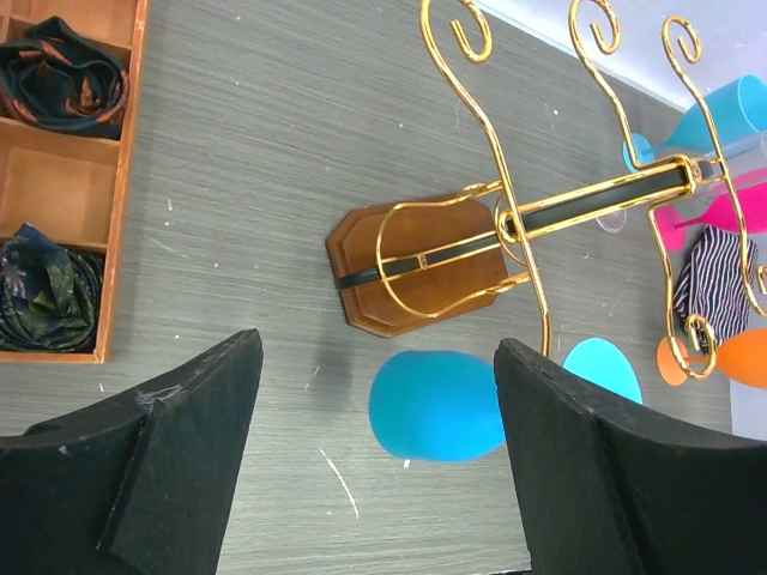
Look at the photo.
To sit at the horizontal centre of the frame, the wooden tray at pixel [86, 170] should move right.
Sliding the rack at pixel [433, 278] over to the wooden tray at pixel [86, 170] would move it in the image in this vertical direction: up.
Best lateral move for the gripper to clear the rack at pixel [433, 278]: left.
